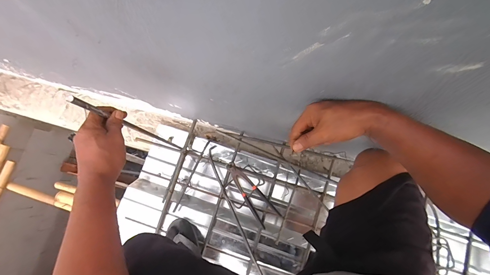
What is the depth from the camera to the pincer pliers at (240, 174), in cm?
74.6
